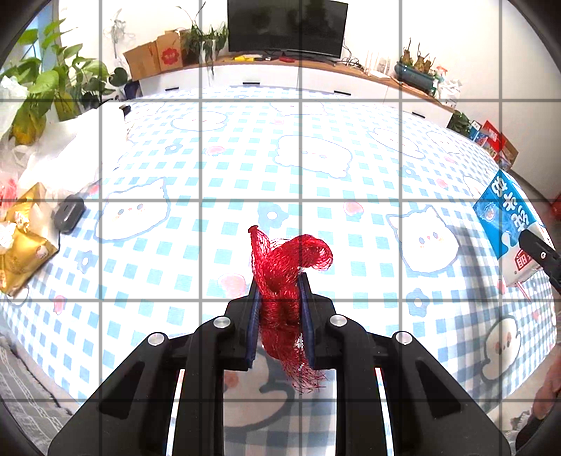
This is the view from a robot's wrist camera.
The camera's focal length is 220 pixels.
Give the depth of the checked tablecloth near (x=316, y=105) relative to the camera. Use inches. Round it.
14 inches
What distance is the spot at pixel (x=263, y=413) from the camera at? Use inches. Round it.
4 inches
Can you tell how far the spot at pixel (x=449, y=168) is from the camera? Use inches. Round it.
11 inches
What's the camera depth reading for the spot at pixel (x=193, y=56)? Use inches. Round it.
38 inches
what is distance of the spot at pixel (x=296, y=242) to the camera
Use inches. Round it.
5 inches
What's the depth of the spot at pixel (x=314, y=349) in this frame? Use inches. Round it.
3 inches
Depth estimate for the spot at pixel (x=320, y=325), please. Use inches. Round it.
3 inches
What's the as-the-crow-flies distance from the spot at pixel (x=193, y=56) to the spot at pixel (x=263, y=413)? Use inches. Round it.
63 inches
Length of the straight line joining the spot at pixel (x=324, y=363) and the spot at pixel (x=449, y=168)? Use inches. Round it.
16 inches
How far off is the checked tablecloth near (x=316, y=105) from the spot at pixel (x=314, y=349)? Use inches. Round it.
16 inches
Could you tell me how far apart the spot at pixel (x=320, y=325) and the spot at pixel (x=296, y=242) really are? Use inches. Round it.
2 inches
